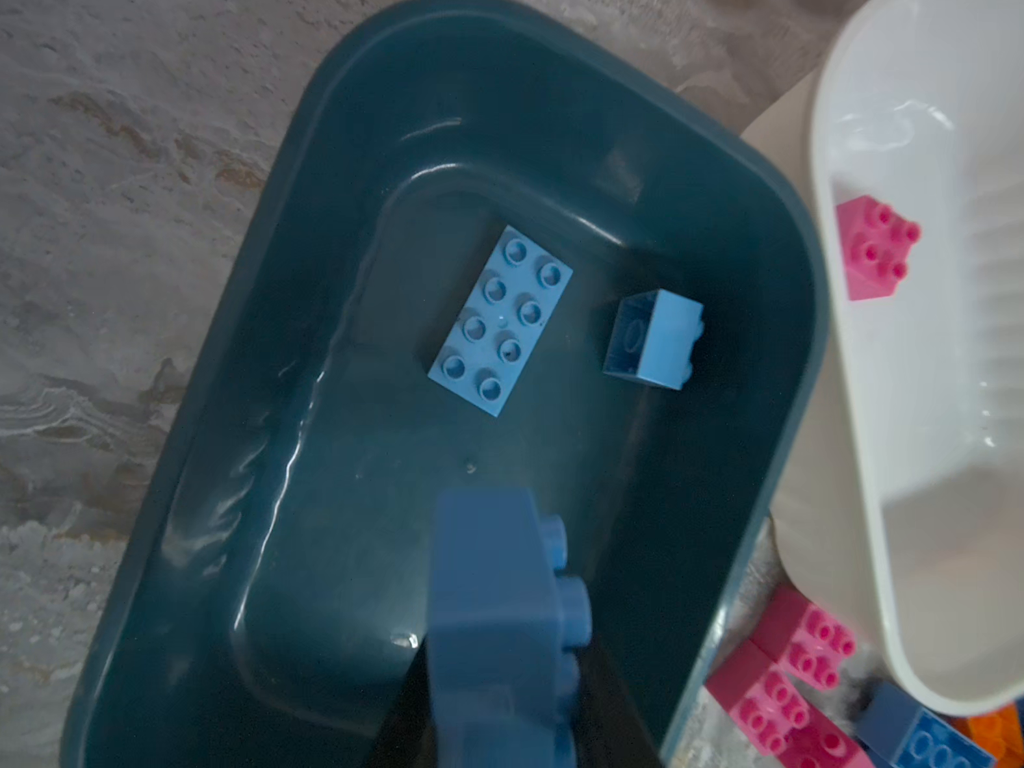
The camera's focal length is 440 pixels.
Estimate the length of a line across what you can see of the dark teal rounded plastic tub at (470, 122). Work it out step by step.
Physical span: about 16.3 cm
Opposite edges: (201, 352), (748, 553)
Apparent span = sqrt((748 - 201)^2 + (553 - 352)^2) = 583 px
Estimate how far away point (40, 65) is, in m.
0.147
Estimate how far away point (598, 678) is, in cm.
7.0
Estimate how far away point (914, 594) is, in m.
0.216
